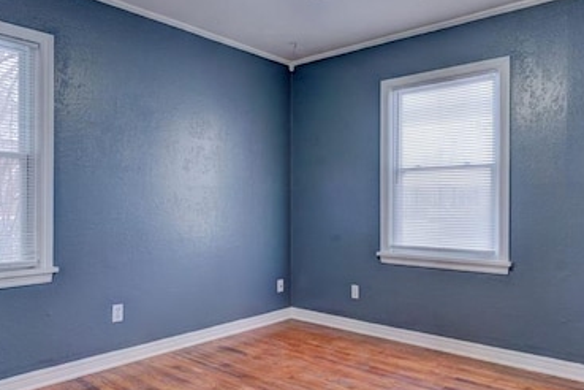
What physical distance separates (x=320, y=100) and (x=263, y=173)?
913 mm

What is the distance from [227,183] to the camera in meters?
4.37

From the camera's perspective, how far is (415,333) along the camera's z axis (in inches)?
152

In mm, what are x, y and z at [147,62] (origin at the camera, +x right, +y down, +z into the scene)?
(-1100, -1025, 3836)

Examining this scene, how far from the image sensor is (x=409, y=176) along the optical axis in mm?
4004

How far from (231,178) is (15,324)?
1978mm

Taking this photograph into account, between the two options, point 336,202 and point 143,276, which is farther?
point 336,202

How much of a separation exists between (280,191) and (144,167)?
1476 mm

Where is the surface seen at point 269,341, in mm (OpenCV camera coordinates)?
(-175, 1257, 4045)

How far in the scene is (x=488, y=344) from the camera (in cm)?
342

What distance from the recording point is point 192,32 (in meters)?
4.10

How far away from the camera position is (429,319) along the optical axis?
378 cm

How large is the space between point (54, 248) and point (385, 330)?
265cm

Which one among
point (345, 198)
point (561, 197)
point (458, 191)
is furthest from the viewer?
point (345, 198)

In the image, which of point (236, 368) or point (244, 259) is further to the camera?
point (244, 259)

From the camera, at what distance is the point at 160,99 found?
3.91 meters

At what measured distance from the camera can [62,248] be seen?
133 inches

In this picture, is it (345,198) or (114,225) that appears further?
(345,198)

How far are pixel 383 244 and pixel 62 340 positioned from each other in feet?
8.32

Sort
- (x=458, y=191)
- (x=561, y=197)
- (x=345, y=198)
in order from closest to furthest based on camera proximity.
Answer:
1. (x=561, y=197)
2. (x=458, y=191)
3. (x=345, y=198)

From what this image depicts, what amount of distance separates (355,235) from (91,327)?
7.40ft

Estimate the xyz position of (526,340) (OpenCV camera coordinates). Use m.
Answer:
(1.70, 1.05, 3.22)

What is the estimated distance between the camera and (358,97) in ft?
14.3
